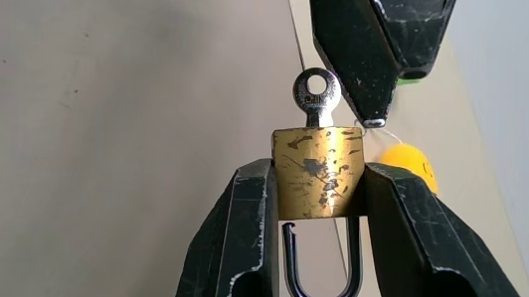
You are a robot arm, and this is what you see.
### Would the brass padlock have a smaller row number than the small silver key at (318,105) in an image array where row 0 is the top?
no

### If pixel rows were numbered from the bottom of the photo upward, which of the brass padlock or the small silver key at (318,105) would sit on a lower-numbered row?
the brass padlock

